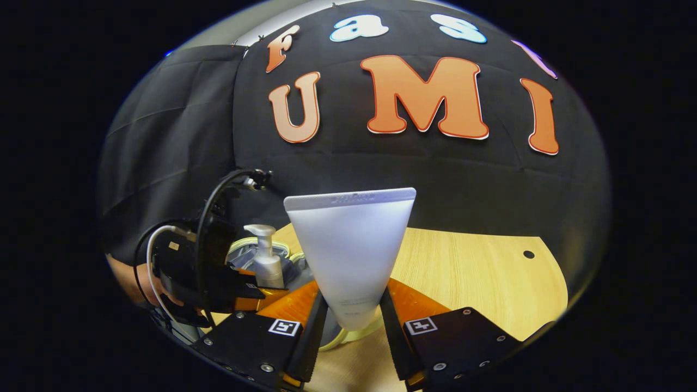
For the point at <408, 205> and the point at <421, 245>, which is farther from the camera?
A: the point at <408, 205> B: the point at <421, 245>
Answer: B
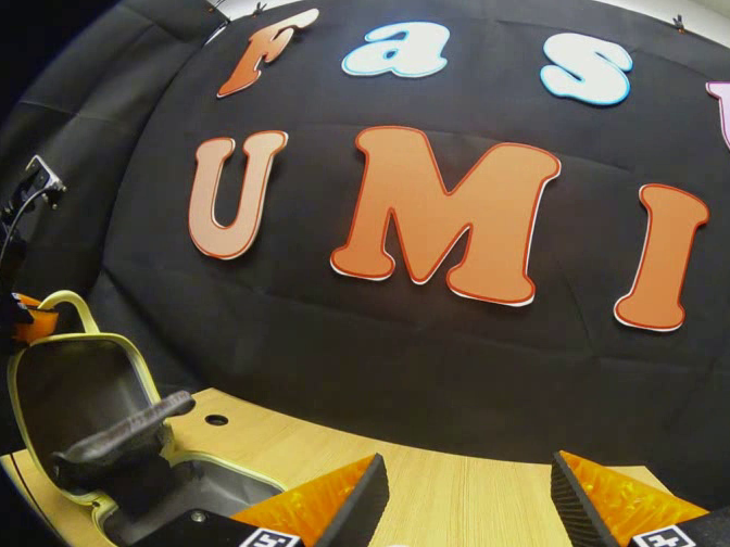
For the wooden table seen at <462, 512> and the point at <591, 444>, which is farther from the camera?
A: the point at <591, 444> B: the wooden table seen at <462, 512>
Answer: A
